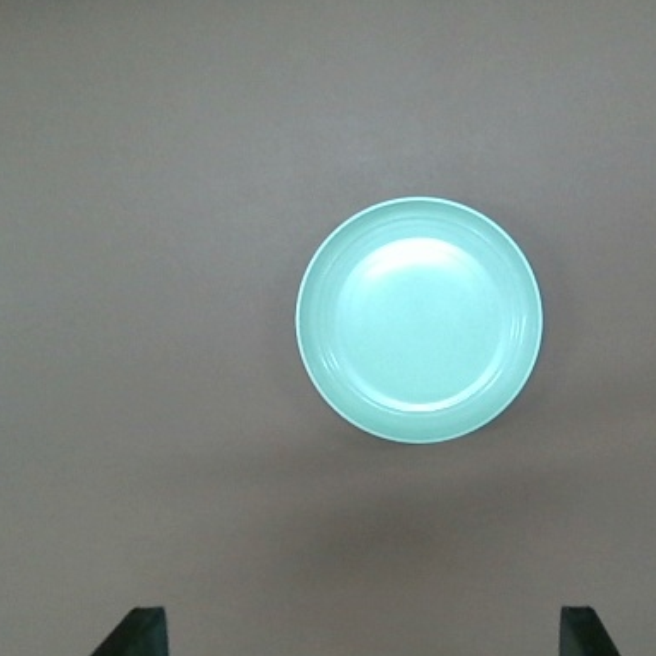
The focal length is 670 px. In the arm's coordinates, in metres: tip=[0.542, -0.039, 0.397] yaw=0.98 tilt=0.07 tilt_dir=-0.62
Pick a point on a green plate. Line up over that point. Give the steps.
Green plate: pixel (420, 310)
Going straight down, the gripper lands at: (396, 368)
Gap right in the image: about 0.020 m
Gap up in the image: about 0.047 m
Image right, in the arm's axes = (cos(yaw), sin(yaw)) = (cos(0.98), sin(0.98)) = (0.557, 0.830)
Image up, in the arm's axes = (-sin(yaw), cos(yaw)) = (-0.830, 0.557)
Move = gap right * image right + gap up * image up = 0.020 * (0.557, 0.830) + 0.047 * (-0.830, 0.557) = (-0.028, 0.043) m
New position = tip + move = (0.542, -0.039) + (-0.028, 0.043) = (0.514, 0.004) m
Length of the move = sqrt((-0.028)^2 + 0.043^2) = 0.051 m
Lined up before moving (within 0.02 m)? 0.051 >= 0.02, so no
